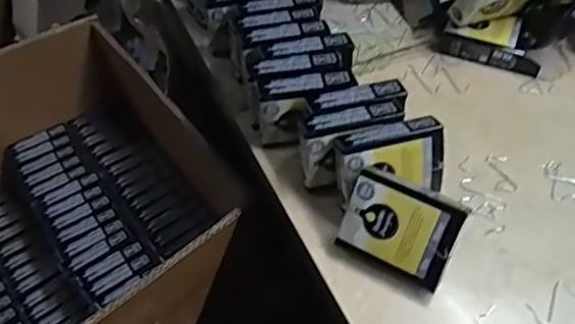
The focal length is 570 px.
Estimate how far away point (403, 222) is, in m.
0.35
